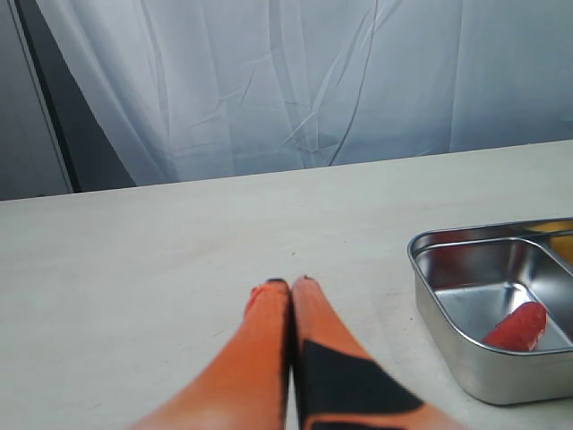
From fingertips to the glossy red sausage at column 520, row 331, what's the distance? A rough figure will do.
0.30 meters
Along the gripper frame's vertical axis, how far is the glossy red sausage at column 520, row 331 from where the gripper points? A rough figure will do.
down 0.15 meters
